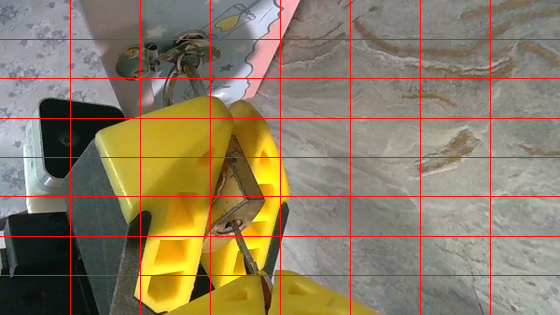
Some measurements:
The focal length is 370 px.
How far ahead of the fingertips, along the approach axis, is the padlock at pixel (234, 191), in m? Something like 0.024 m.
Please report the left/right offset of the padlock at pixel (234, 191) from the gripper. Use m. 0.009 m left, approximately.
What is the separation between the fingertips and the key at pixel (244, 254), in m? My estimate: 0.016 m.
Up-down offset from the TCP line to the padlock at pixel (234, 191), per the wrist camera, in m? That's 0.016 m up, gripper frame.
